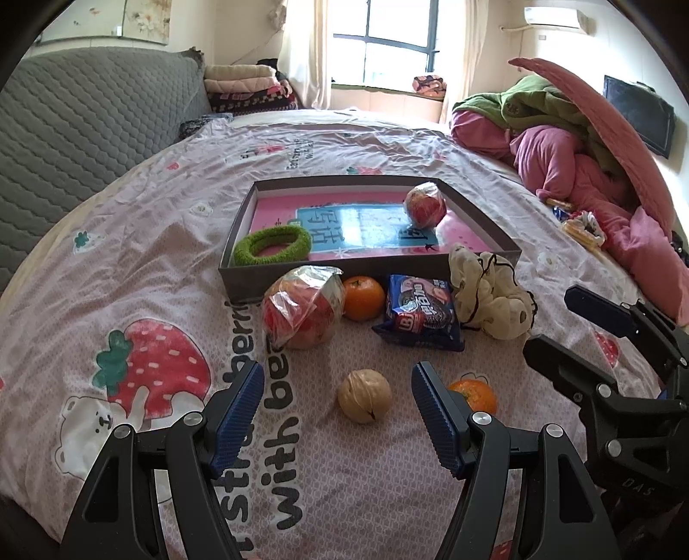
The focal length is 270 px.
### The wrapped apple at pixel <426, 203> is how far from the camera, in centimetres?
28.3 centimeters

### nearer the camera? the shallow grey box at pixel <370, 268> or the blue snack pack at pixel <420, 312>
the blue snack pack

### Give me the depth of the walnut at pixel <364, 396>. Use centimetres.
14.6 centimeters

